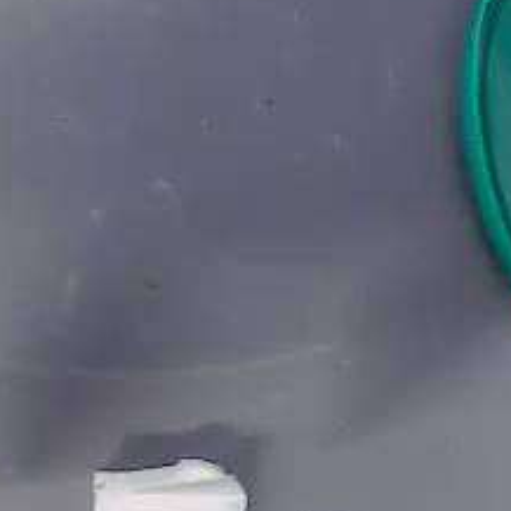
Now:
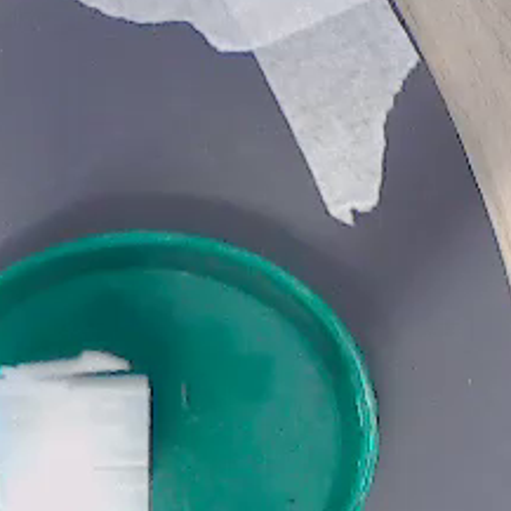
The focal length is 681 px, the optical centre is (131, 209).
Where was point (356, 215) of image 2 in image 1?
out of view
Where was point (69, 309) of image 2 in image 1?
out of view
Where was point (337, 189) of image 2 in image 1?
out of view
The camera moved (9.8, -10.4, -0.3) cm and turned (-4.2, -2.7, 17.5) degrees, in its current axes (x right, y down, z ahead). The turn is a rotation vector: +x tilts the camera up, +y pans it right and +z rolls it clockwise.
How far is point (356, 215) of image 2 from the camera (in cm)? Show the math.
Same point in image 1: out of view, so can't triangulate
Estimated depth ≈ 11.2 cm
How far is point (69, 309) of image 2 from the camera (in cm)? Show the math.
Same point in image 1: out of view, so can't triangulate
Estimated depth ≈ 10.7 cm
